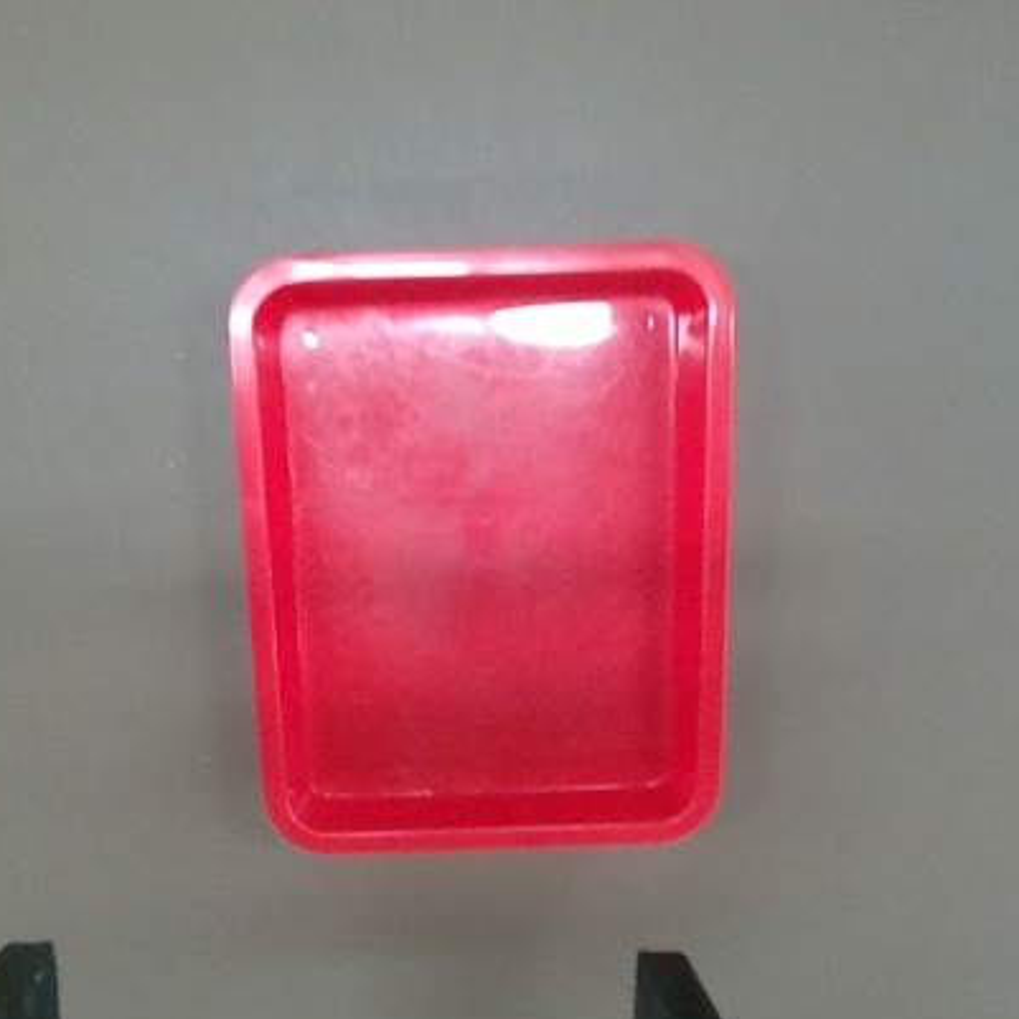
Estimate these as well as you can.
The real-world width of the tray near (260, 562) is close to 26.7 centimetres.
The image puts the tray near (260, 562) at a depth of 53.9 centimetres.
